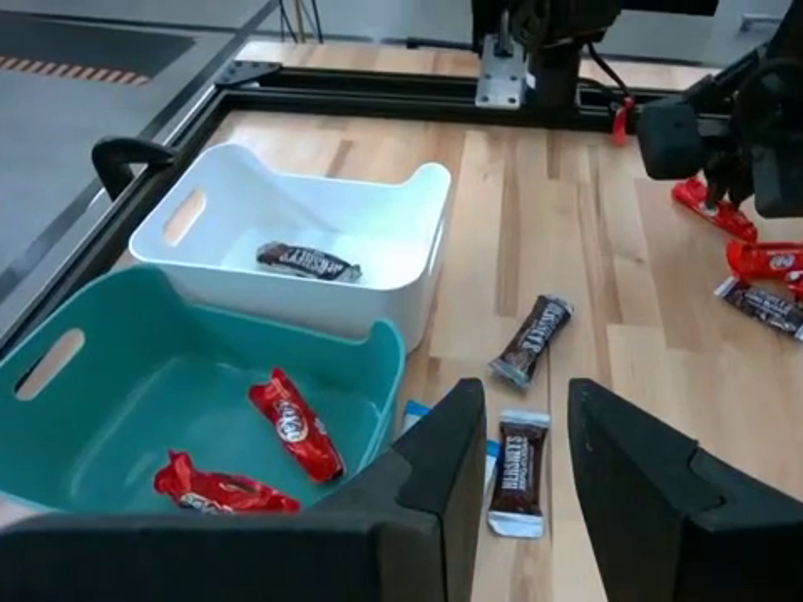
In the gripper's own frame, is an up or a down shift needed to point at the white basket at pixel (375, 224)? Down.
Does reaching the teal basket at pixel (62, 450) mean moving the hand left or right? Left.
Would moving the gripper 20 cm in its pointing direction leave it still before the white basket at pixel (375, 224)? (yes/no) Yes.
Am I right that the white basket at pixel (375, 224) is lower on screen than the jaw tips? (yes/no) No.
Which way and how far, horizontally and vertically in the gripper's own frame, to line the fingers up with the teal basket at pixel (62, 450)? Left 25.4 cm; down 13.1 cm.
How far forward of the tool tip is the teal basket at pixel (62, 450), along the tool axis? 16.9 cm.
